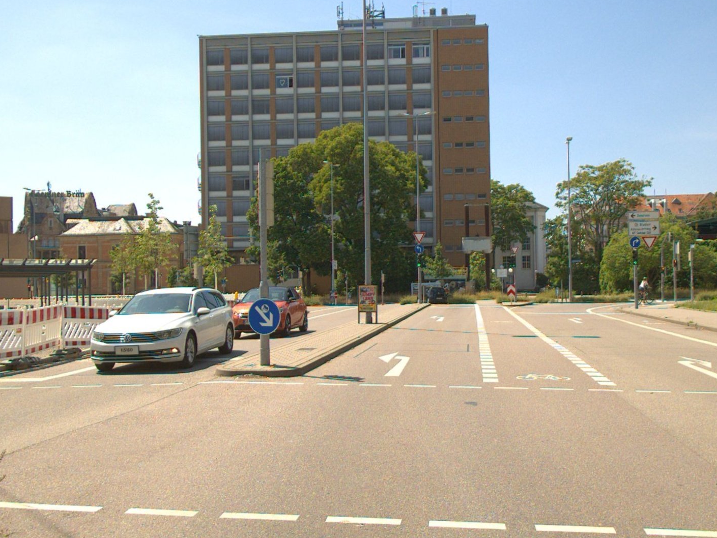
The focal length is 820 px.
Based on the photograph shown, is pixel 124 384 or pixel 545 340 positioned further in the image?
pixel 545 340

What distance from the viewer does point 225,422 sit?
9.30 m

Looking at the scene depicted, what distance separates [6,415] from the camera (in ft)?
33.6

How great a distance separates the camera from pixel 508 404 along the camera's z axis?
1044cm

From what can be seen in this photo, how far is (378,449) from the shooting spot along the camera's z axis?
7.75 m

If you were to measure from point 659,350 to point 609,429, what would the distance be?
35.7 ft

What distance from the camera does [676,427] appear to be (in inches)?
348

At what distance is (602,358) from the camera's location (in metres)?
17.0

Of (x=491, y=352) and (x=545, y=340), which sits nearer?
(x=491, y=352)

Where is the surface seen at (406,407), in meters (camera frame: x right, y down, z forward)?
(0.61, 1.66, 10.34)

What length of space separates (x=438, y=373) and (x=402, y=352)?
4182mm

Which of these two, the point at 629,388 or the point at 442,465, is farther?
the point at 629,388

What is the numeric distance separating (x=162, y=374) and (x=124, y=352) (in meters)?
0.89

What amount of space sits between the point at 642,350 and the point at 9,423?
46.1ft

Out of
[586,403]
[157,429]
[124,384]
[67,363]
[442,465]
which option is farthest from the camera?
[67,363]

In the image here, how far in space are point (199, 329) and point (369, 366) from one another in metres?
3.50

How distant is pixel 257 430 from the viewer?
8.82 metres

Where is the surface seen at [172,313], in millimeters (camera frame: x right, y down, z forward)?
(-3641, 831, 16228)

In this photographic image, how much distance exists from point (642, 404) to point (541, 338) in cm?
1280

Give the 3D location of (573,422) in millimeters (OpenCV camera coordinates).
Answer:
(2433, 1652, 9201)

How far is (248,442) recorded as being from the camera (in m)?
8.14

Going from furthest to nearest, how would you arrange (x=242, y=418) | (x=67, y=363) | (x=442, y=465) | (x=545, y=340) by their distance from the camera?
1. (x=545, y=340)
2. (x=67, y=363)
3. (x=242, y=418)
4. (x=442, y=465)

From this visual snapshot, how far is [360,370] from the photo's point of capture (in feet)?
47.6
